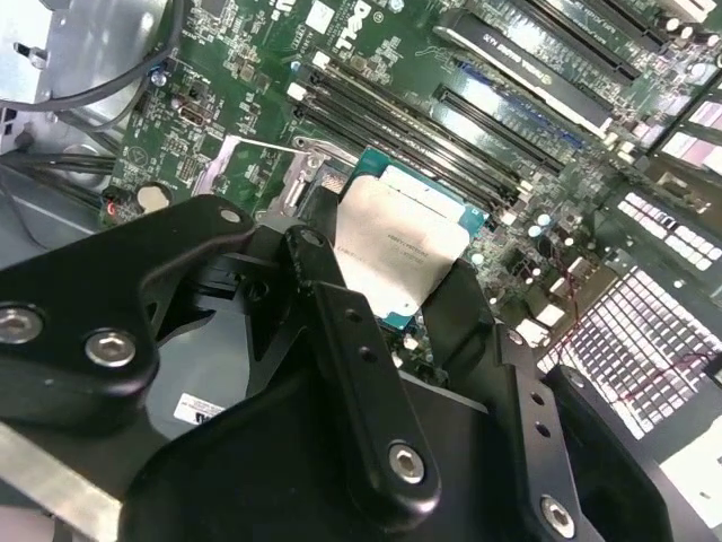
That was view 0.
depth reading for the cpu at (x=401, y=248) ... 14.9 cm
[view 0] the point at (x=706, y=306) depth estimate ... 21.6 cm
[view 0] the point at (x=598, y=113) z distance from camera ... 19.9 cm
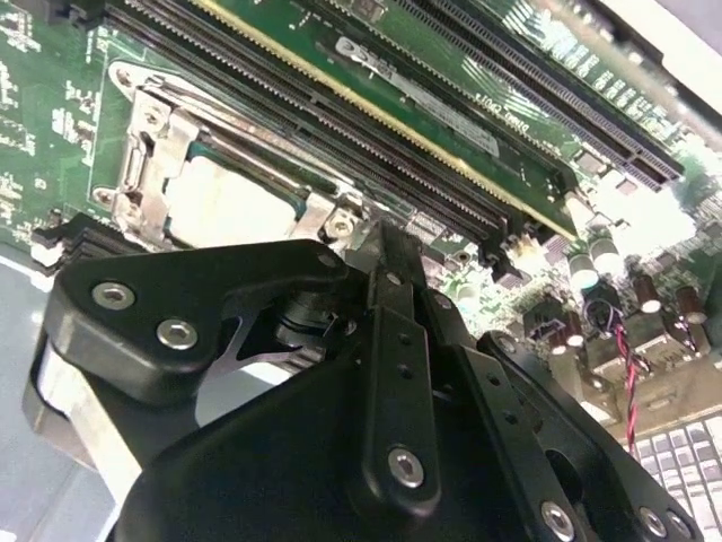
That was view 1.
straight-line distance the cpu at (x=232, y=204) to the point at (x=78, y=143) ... 6.2 cm
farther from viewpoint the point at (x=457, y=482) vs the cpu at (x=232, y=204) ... The cpu at (x=232, y=204)
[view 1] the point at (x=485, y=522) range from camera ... 6.9 cm
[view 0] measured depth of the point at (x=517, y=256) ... 31.3 cm
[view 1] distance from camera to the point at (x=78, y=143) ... 16.0 cm
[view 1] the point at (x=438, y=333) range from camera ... 11.2 cm
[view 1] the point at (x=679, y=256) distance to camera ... 14.9 cm
